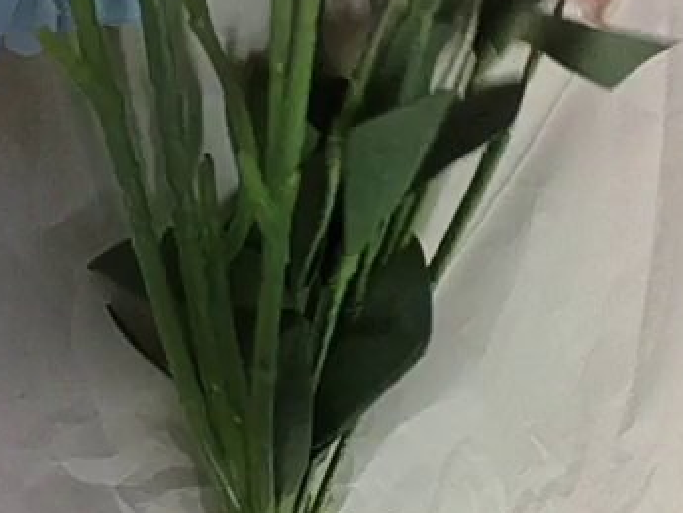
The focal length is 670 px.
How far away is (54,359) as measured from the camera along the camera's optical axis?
0.10 metres

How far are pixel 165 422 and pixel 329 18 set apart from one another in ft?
0.25

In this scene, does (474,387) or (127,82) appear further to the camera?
(474,387)

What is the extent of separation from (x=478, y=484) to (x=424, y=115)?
0.302 feet

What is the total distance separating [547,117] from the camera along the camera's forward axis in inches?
5.89

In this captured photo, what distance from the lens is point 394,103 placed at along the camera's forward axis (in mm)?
103

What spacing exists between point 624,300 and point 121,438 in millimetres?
128

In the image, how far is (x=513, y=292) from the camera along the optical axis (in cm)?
14.9

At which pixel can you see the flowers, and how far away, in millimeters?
(286, 242), 95 millimeters

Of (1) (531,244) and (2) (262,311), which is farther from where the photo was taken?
(1) (531,244)

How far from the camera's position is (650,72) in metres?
0.17

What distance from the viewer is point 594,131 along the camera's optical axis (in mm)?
158

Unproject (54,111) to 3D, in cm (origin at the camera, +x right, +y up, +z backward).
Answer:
(-4.7, 2.3, -10.2)

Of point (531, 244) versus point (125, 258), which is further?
point (531, 244)

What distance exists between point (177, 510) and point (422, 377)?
5.6 centimetres

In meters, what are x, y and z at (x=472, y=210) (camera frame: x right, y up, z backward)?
(0.027, 0.009, -0.135)

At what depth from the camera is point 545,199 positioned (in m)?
0.15

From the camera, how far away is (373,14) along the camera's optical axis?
4.35 inches
